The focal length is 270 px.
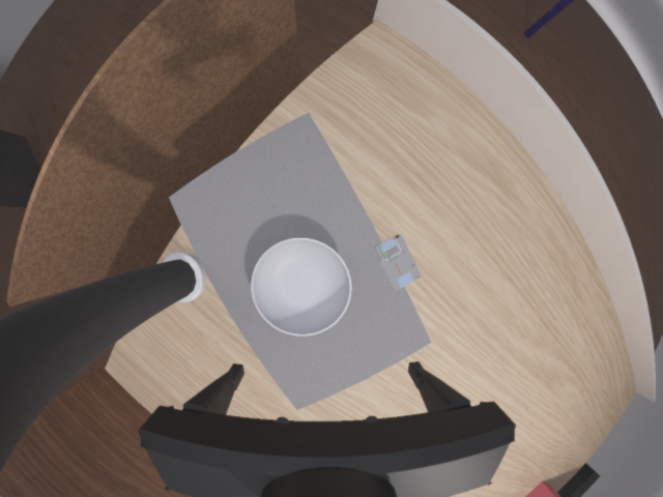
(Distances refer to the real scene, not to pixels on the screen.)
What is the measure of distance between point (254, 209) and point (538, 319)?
65.1 cm

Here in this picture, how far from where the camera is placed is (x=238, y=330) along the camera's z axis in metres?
0.452

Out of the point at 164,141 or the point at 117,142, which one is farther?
the point at 164,141

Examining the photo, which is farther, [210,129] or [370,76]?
[210,129]

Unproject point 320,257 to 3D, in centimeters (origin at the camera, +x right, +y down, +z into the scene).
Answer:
(-1.8, 1.4, 43.5)

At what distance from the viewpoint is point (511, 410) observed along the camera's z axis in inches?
19.58

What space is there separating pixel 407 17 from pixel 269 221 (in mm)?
473

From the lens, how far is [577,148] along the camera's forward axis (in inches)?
12.68

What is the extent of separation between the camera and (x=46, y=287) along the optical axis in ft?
1.355

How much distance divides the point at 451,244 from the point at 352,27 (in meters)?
1.411

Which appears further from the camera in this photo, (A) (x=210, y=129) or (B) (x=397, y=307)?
(A) (x=210, y=129)

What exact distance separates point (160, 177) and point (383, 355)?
763mm

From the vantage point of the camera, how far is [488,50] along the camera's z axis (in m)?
0.315

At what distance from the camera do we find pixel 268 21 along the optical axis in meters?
0.524

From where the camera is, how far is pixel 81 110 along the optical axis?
283 mm

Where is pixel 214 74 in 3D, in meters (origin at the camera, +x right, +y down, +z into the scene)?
(-0.300, -0.450, 0.547)

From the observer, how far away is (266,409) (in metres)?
0.466
